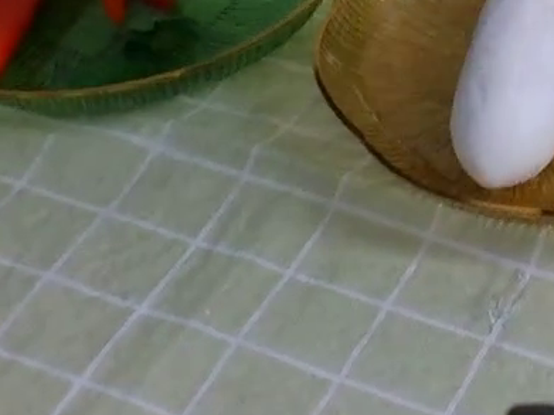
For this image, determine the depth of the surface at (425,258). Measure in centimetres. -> Somewhere near 55.5 cm.
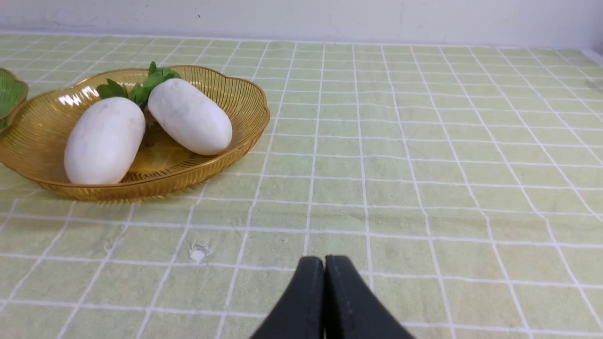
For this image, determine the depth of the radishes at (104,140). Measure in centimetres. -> Somewhere near 36.1 cm.
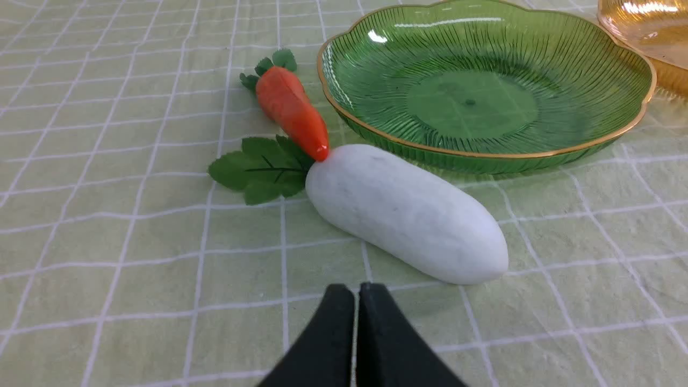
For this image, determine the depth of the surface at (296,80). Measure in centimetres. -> Somewhere near 36.9 cm.
